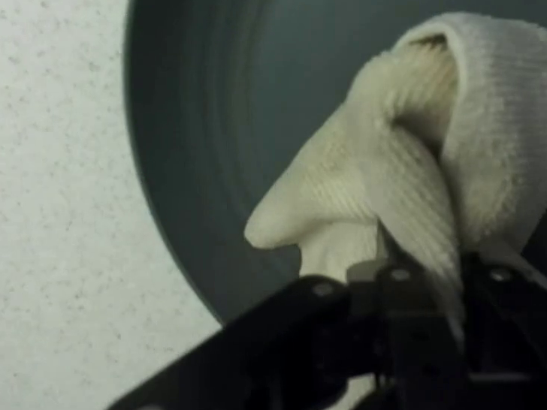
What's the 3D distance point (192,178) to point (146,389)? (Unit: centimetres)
12.7cm
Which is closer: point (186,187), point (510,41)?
point (510,41)
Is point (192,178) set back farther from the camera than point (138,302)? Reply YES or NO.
NO
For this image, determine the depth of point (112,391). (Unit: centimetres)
30.9cm
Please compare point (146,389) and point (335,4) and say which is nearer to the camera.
point (146,389)
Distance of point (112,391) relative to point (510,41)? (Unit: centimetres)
26.9cm
